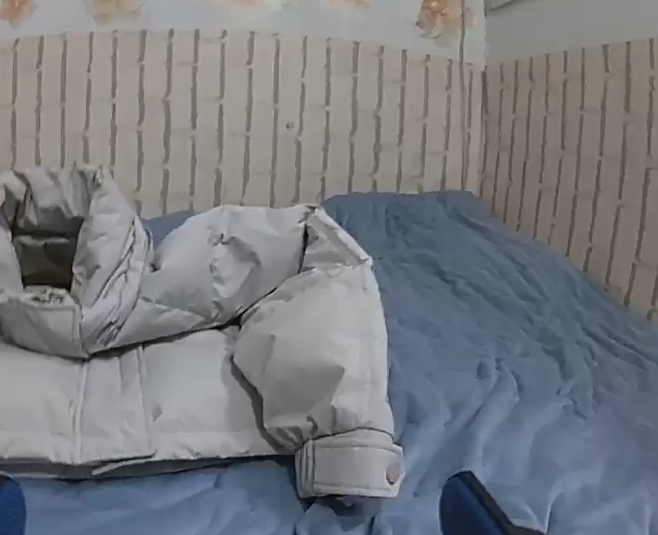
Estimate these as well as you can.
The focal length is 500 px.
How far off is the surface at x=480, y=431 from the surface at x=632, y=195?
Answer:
0.92 meters
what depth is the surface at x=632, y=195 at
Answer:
1.09 meters
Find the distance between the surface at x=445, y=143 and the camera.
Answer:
1.73 meters
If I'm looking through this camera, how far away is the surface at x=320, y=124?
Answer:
1.61 meters
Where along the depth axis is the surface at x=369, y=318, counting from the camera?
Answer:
0.47 meters
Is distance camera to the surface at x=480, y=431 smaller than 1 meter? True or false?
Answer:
true
